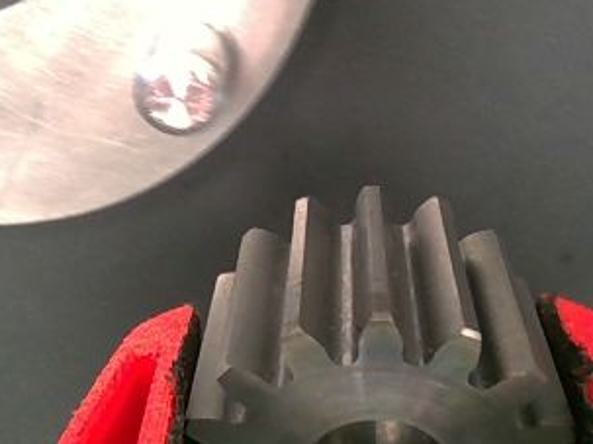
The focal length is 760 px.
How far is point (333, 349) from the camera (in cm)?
7.7
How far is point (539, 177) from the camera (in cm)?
16.1
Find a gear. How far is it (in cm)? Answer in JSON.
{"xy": [378, 392], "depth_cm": 7.7}
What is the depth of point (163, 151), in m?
0.148
